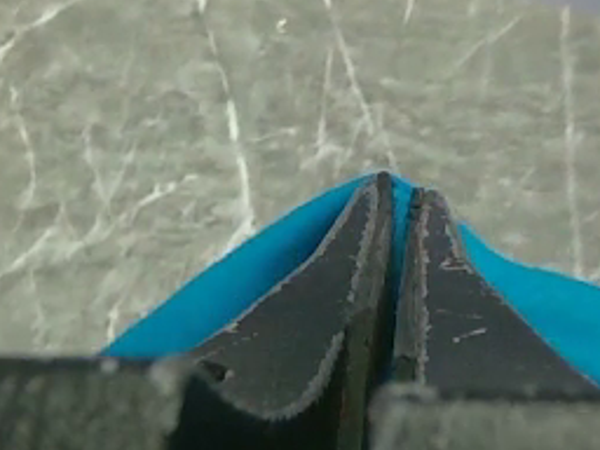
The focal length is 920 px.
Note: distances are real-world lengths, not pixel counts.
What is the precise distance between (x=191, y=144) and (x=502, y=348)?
51.2 centimetres

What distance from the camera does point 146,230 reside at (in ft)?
1.79

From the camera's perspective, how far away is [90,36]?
60.5 centimetres

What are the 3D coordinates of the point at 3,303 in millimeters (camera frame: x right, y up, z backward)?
(-147, -37, -499)

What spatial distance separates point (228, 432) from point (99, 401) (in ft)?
0.04

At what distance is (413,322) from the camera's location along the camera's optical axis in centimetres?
9.2

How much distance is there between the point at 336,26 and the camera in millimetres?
682

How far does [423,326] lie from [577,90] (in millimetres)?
692

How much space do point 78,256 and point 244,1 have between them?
24.0cm

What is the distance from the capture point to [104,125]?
57.3cm

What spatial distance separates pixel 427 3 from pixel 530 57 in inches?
3.84

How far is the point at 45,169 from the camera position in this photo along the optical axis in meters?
0.55

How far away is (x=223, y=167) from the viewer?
584mm

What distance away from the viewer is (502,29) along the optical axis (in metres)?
0.75

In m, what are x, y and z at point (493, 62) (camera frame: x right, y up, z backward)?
(0.155, 0.131, -0.719)

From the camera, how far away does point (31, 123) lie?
1.832ft

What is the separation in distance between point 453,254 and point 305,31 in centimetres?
57.6

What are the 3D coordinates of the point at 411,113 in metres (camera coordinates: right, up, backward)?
(0.081, 0.081, -0.659)
